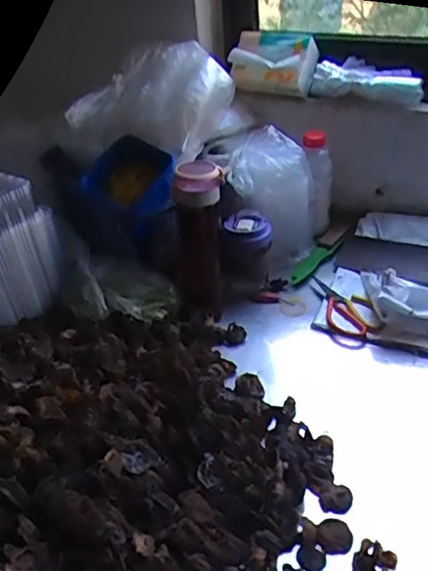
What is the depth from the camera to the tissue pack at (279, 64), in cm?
102.6
